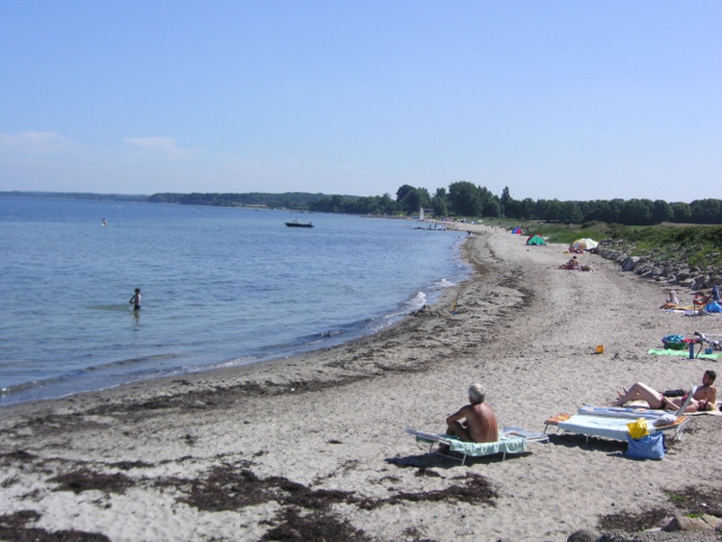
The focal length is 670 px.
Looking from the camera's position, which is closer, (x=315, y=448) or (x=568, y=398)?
(x=315, y=448)

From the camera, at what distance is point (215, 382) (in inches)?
597

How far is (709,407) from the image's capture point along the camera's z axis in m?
10.9

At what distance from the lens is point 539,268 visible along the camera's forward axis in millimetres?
44312

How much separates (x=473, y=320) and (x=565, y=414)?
41.1ft

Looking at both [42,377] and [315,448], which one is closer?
[315,448]

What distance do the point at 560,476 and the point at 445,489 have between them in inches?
61.9

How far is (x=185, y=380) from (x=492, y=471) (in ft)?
29.0

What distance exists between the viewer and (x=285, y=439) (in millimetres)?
10609

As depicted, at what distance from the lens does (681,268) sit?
114 ft

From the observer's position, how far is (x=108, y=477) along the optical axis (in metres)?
9.02

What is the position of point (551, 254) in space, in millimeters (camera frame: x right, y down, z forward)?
(16378, -1410, 58000)

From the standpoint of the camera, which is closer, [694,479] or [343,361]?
[694,479]

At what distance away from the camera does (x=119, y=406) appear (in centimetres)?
1311

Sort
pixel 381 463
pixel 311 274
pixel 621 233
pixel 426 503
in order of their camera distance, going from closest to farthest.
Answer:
pixel 426 503 < pixel 381 463 < pixel 311 274 < pixel 621 233

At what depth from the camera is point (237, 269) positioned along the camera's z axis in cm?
4544

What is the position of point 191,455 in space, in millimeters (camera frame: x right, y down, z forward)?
(-2488, 2707, 9859)

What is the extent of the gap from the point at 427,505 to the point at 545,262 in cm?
4357

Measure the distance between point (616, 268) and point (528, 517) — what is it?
125 ft

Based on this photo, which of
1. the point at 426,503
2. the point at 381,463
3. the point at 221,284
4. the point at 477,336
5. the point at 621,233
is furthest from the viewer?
the point at 621,233

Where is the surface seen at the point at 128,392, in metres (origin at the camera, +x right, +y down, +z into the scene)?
(-5.00, 2.61, 14.48)

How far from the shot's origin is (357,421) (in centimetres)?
1166

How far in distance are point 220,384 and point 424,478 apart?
748 cm
